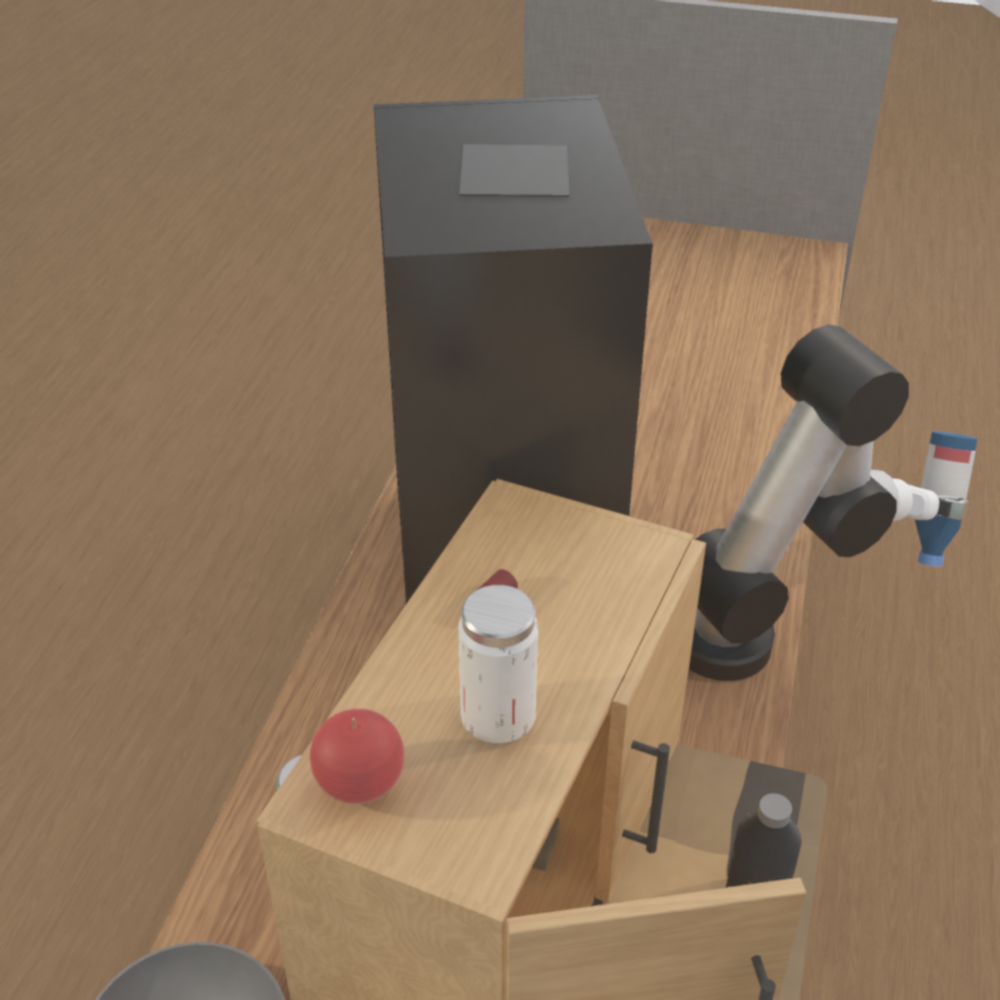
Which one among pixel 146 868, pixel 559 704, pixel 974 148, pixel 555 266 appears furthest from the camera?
pixel 974 148

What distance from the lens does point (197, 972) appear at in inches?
50.27

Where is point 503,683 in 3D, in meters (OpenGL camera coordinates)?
(0.003, -0.147, -1.073)

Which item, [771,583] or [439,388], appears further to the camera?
[771,583]

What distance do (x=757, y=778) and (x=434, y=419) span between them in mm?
537

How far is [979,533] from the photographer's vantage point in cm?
272.5

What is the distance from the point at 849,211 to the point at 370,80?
2.480m

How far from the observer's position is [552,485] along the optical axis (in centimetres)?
142.5

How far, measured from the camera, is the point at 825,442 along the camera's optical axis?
143.7cm

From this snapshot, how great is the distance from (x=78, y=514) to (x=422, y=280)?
1.730 metres

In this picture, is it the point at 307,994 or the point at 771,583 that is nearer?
the point at 307,994

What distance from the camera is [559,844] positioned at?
55.23 inches

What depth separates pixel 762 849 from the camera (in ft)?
4.160

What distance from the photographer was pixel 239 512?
277.0cm

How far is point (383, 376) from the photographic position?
10.294 feet

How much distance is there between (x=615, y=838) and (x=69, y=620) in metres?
1.553

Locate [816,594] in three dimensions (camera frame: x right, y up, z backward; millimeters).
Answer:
(611, -182, -2591)
